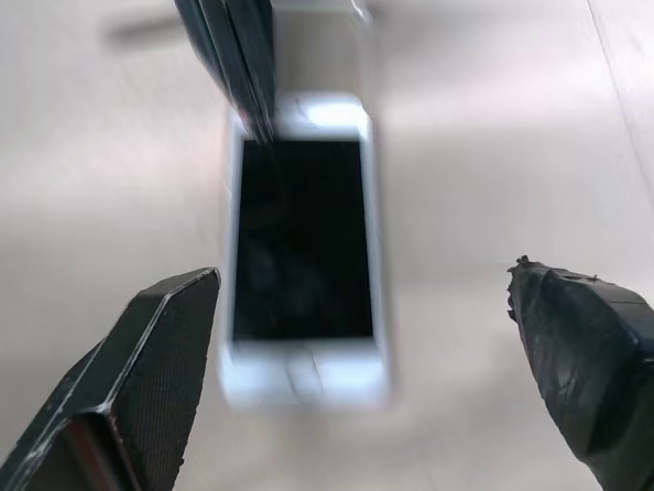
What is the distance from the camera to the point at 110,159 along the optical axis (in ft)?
0.557

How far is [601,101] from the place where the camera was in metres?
0.192

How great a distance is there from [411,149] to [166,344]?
5.36 inches

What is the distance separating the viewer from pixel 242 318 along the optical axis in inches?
6.37

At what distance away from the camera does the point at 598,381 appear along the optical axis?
7.0cm

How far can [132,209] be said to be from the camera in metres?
0.166

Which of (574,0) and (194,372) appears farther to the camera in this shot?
(574,0)

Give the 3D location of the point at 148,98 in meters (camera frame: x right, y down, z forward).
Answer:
(-0.073, -0.060, 0.175)

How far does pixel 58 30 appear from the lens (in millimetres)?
177

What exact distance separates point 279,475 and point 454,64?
178mm

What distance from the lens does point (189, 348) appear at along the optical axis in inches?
3.21

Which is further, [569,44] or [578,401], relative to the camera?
[569,44]

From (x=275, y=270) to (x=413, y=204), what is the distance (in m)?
0.061

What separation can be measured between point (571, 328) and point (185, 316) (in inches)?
2.75

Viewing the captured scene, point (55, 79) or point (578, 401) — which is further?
point (55, 79)

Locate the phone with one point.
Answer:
[302, 239]

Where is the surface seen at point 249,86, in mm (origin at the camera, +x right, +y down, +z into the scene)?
(-28, -57, 155)

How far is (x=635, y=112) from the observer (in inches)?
7.53
